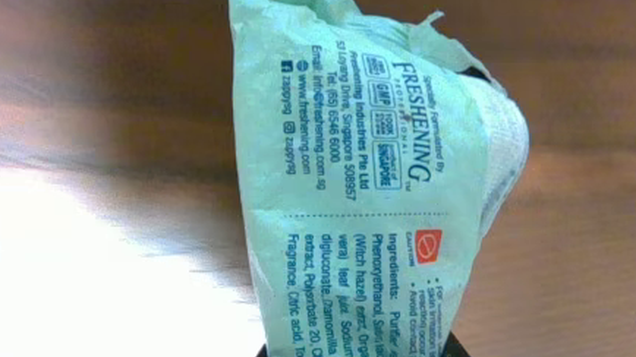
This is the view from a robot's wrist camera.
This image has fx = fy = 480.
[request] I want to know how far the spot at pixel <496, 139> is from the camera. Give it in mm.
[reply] 85 millimetres.
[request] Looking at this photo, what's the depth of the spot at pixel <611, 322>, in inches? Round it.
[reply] It's 7 inches away.
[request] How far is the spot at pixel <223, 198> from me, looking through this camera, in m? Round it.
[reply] Its depth is about 0.12 metres.
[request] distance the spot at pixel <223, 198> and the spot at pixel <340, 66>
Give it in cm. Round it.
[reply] Roughly 6 centimetres in a straight line.
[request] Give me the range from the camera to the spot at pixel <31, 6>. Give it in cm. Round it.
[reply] The camera is 10 centimetres from the spot at pixel <31, 6>.
